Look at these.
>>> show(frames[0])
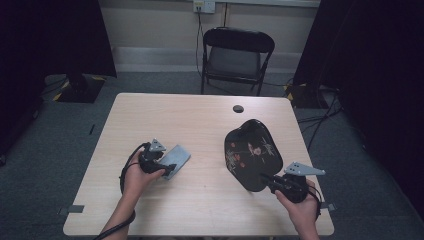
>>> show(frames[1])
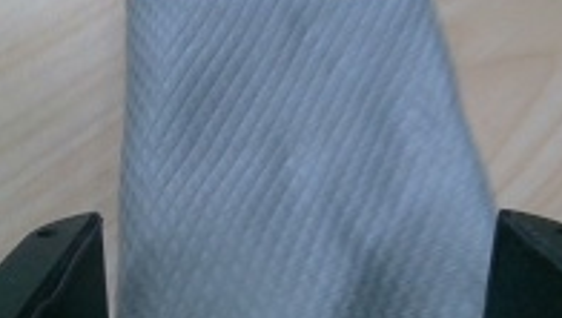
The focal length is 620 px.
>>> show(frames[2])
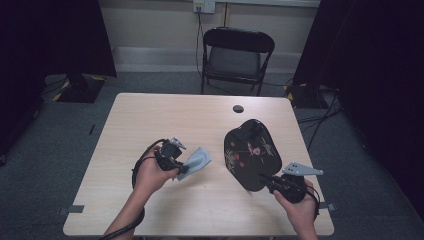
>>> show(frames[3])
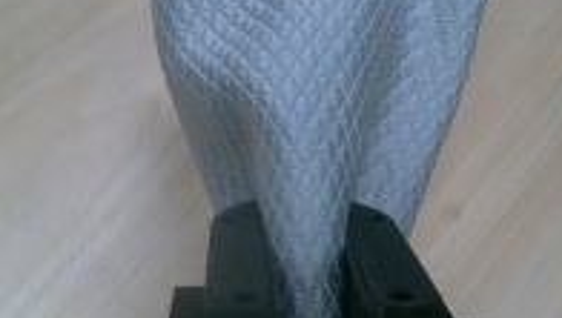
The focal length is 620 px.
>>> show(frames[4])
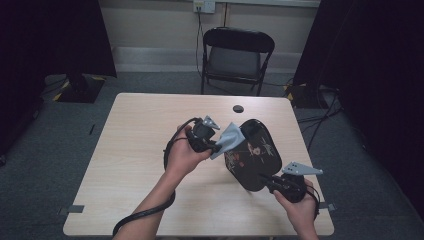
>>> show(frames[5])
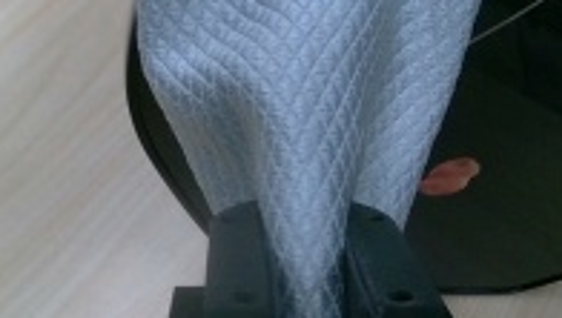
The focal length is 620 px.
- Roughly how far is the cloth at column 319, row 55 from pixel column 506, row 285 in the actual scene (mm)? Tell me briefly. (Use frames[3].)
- Around 123 millimeters.
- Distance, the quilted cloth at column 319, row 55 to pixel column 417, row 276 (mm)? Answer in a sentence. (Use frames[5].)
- I'd say 42 millimeters.
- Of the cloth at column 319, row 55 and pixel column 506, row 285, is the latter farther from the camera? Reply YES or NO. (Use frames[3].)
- YES
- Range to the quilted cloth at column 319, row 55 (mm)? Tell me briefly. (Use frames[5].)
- 106 millimeters, roughly.
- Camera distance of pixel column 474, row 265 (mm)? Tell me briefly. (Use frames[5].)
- Depth: 230 millimeters.
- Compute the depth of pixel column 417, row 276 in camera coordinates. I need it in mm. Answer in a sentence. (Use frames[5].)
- It's about 82 millimeters away.
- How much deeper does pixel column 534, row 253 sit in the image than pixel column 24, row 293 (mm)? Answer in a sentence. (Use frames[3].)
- Pixel column 534, row 253 is 34 millimeters farther back.
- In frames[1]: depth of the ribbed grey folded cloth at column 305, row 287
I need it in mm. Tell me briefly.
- Depth: 100 millimeters.
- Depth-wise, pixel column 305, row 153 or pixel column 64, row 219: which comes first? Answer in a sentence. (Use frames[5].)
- Pixel column 305, row 153 is nearer.
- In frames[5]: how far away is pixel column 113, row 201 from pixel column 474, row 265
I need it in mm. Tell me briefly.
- roughly 150 millimeters
